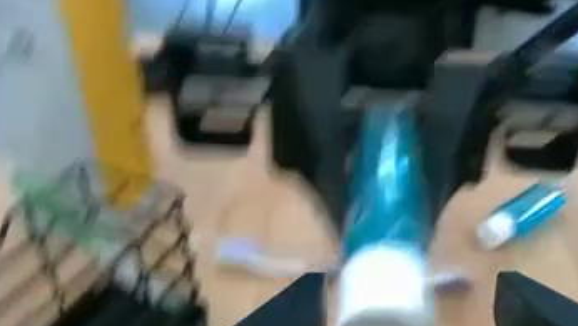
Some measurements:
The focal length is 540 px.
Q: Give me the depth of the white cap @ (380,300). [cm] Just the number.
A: 10.5
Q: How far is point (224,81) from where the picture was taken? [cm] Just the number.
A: 23.4
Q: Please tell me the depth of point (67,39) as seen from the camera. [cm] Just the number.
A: 34.3
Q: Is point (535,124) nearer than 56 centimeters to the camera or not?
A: Yes
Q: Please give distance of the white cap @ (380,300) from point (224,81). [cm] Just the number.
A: 14.9
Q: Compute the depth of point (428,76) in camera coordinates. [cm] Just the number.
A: 22.2
